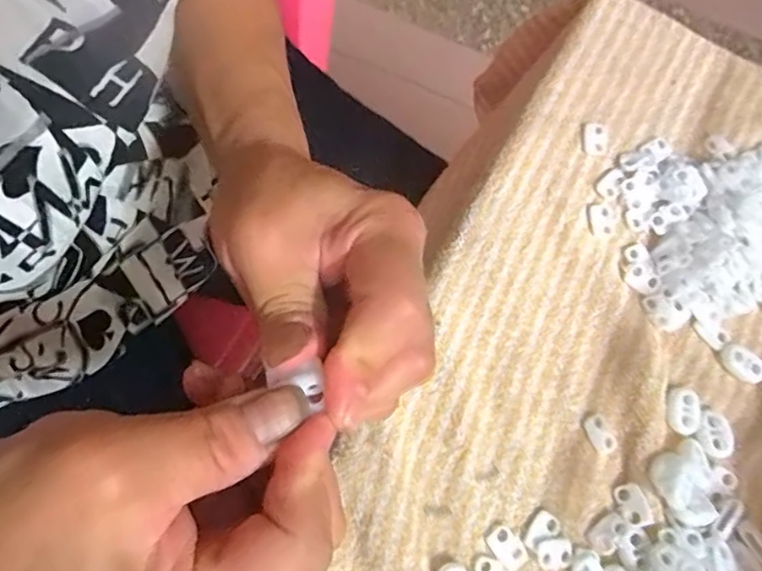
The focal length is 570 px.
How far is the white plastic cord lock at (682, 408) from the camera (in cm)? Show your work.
Opposite edges: (683, 387), (683, 436)
Actual span: about 2.4 cm
Span in the image = 436 - 387 = 49 px
Distance from the camera = focal length * actual span / span in the image = 570 * 2.4 / 49 = 27.9 cm
